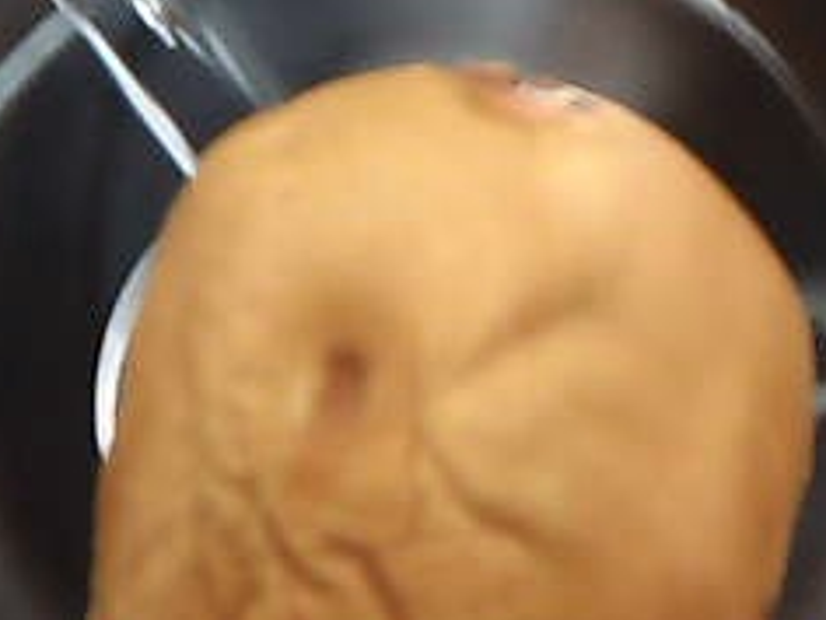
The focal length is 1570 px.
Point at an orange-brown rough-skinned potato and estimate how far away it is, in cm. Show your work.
Pixel: (439, 597)
Opposite edges: (96, 581), (768, 613)
Span in the image = √((768 − 96)² + (613 − 581)²) = 673 px
Real span ≈ 4.1 cm
Distance = focal length × real span ÷ span in the image = 1570 × 4.1 ÷ 673 = 9.6 cm
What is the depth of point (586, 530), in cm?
9.0
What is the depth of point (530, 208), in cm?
9.3
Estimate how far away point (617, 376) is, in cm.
9.1
